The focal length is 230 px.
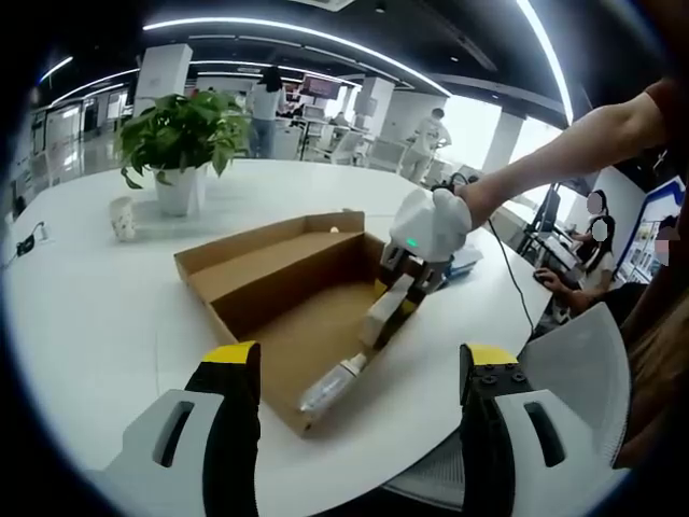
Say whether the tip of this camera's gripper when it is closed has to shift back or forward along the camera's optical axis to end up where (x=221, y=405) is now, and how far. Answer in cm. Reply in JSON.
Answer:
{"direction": "back", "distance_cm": 7.1}

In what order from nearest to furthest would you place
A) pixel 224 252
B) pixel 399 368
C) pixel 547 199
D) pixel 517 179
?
pixel 517 179 → pixel 399 368 → pixel 224 252 → pixel 547 199

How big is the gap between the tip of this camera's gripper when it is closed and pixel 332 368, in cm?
17.1

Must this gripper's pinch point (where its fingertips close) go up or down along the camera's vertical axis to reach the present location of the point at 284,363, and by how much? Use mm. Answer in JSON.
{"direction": "down", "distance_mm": 89}

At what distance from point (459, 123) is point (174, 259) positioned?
626.9 cm

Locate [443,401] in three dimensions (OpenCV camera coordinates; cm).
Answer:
(12.4, 21.0, 25.1)

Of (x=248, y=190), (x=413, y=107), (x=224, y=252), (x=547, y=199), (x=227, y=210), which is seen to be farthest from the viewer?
(x=413, y=107)

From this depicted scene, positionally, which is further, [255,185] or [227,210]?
[255,185]

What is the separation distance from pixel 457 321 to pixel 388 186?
815 mm

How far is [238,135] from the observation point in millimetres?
480

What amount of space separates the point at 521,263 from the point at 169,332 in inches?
43.15

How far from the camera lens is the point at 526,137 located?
3.57m

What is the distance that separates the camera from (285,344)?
27.4cm

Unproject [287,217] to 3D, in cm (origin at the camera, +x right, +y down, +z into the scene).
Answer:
(-17.1, -8.6, 56.7)

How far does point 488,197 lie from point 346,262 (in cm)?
25.4

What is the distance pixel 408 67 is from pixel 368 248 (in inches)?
224.06

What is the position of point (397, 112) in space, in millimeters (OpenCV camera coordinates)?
(1338, -4255, 6047)

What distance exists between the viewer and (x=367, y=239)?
40.2 centimetres

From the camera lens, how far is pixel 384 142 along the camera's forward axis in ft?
9.05

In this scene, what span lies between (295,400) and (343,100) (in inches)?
282.85

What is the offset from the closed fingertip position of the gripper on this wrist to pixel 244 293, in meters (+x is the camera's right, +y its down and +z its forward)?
(-0.120, -0.002, 0.109)

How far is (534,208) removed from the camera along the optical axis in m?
3.64

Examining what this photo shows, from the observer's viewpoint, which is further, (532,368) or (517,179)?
(532,368)

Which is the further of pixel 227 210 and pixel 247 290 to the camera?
pixel 227 210

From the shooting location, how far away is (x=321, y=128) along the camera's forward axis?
13.049 ft

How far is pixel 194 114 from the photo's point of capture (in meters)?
0.31

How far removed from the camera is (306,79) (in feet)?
8.59
